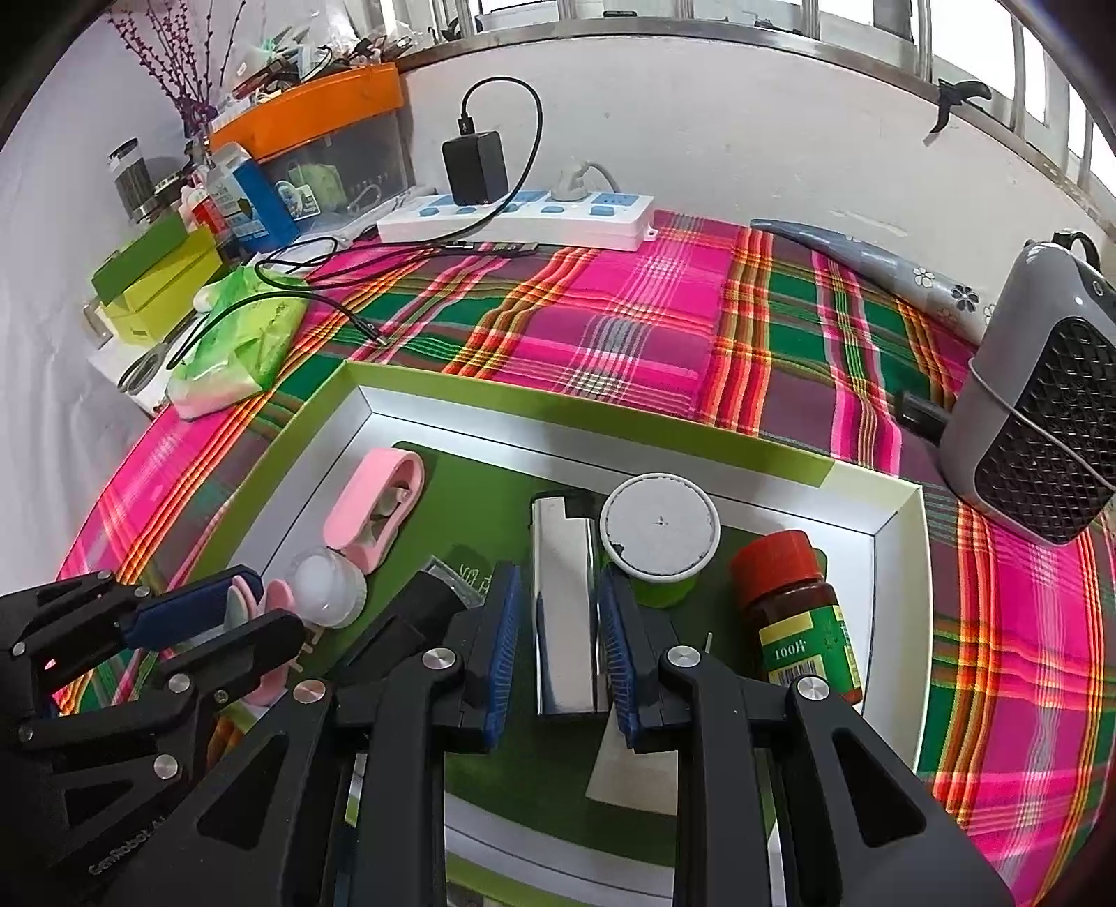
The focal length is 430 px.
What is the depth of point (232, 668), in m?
0.09
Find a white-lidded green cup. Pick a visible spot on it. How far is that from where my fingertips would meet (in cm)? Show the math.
Where the fingertips would meet: at (558, 587), depth ≈ 12.9 cm
White-lidded green cup: at (660, 541), depth ≈ 11.3 cm
Forward = object depth − fingertip depth = 11.3 − 12.9 = -1.6 cm
Right of the fingertips ≈ 2.8 cm
Down from the fingertips ≈ -1.7 cm
Distance = √(forward² + right² + down²) = √((-1.6)² + 2.8² + (-1.7)²) = 3.6 cm
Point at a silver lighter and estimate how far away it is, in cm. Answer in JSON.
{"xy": [563, 594], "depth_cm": 13.0}
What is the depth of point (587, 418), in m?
0.15
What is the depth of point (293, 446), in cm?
16.0
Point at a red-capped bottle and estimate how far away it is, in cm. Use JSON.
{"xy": [796, 603], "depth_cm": 9.9}
